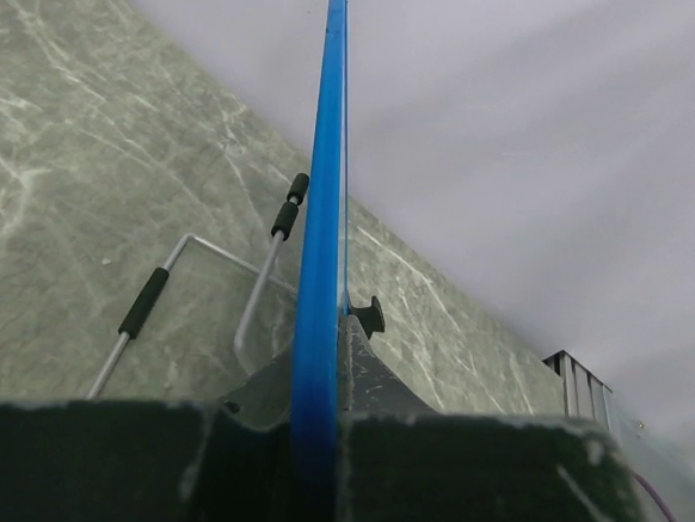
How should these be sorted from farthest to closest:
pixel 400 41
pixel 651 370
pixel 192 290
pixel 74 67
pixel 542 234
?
pixel 651 370, pixel 542 234, pixel 400 41, pixel 74 67, pixel 192 290

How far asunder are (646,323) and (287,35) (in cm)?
51.9

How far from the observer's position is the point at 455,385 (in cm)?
43.0

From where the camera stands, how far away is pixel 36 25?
39.4 cm

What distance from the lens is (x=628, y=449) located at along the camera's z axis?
0.54m

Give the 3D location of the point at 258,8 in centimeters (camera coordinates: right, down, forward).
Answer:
(-9.2, -26.2, 48.9)

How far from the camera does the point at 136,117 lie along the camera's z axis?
1.304 feet

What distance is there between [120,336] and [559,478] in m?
0.29

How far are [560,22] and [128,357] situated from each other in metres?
0.44

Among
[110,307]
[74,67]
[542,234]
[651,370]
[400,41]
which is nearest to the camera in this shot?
[110,307]

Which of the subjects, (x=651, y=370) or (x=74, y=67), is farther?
(x=651, y=370)

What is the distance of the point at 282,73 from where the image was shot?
51.4 cm

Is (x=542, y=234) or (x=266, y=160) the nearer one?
(x=266, y=160)

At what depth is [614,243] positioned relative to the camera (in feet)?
1.63

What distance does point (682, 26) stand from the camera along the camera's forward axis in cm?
39.2

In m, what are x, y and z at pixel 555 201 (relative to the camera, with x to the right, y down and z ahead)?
(0.222, -0.064, 0.493)

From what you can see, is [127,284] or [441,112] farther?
[441,112]

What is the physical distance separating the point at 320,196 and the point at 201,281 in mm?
265

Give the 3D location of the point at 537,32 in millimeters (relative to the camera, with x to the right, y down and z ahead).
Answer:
(174, -209, 424)

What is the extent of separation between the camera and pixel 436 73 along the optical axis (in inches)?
18.41

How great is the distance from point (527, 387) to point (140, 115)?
465mm

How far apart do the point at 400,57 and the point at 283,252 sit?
23.4 cm

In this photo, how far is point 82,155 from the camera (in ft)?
1.12
